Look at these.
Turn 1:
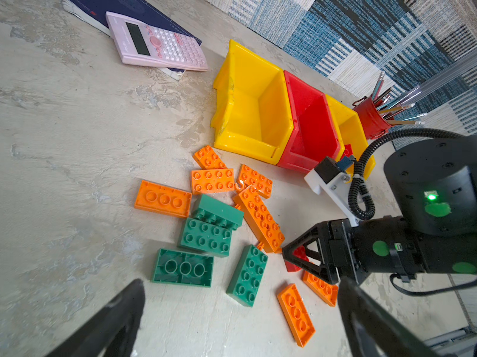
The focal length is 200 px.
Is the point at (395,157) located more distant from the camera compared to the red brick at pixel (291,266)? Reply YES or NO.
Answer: NO
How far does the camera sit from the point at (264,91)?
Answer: Maybe 16.6 inches.
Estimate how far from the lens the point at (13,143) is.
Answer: Its depth is about 8.2 inches.
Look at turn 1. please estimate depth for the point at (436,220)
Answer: Looks like 6.6 inches.
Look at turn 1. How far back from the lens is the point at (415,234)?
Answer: Depth: 7.9 inches.
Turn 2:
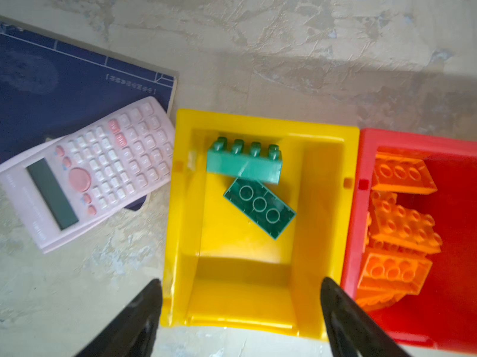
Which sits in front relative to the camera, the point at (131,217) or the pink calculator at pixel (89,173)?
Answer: That would be the pink calculator at pixel (89,173).
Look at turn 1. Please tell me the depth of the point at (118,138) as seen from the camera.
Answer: About 10.4 inches.
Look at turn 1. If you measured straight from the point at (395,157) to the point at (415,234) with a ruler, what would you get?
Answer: Roughly 3.0 inches.
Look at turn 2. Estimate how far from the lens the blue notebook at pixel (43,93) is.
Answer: That's 7.6 inches.
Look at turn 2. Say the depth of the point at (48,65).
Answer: Its depth is about 7.5 inches.
